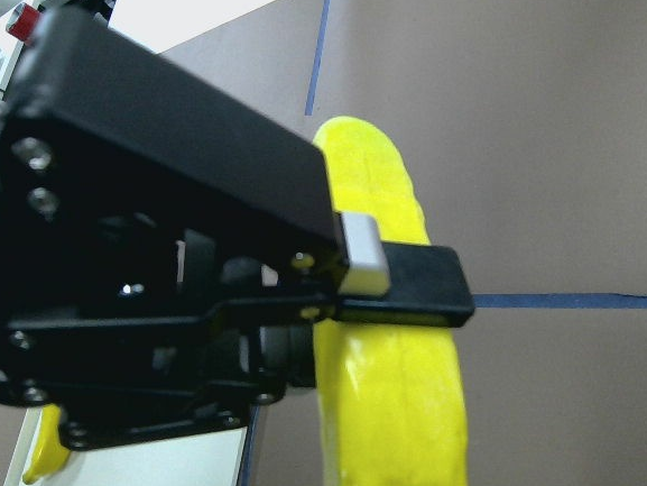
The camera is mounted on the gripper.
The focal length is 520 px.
What's the distance to the point at (297,12) from the camera position in m? Roughly is fine. Answer: The camera is 0.63 metres from the point at (297,12).
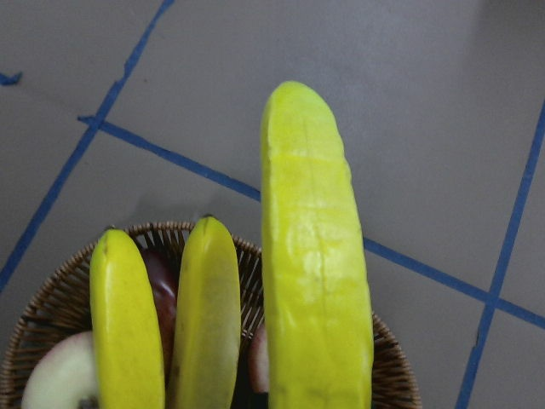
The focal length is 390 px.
What's the distance to the point at (146,314) from the camera position in m? Roughly is fine. Answer: The camera is 0.23 metres from the point at (146,314).
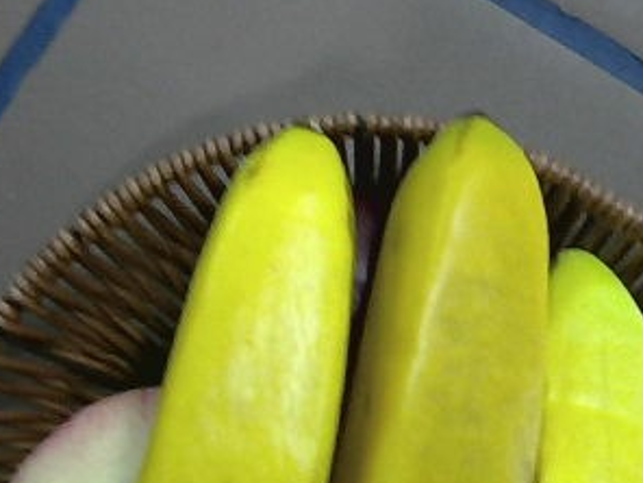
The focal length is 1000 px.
What's the distance to the point at (609,394) from the camera position in m? Roughly is fine. Answer: The camera is 0.22 metres from the point at (609,394).
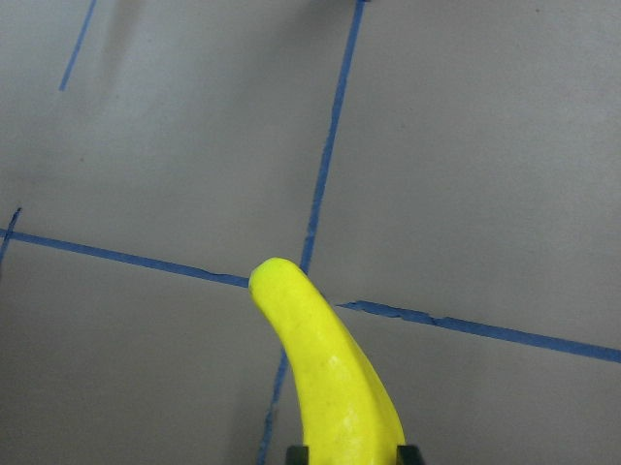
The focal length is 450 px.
What's the distance to the point at (570,371) from the camera position in m? Roughly is fine. Answer: The camera is 0.36 metres from the point at (570,371).
